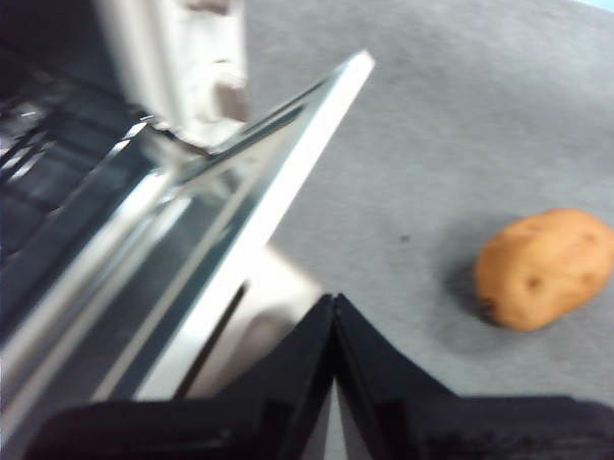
Prompt: The potato sideways from the fingers: how far in centimeters?
Response: right by 11.9 centimeters

Prompt: Report the distance the potato lies ahead of the fingertips along the gripper's heading. Answer in centimeters.
Response: 12.9 centimeters

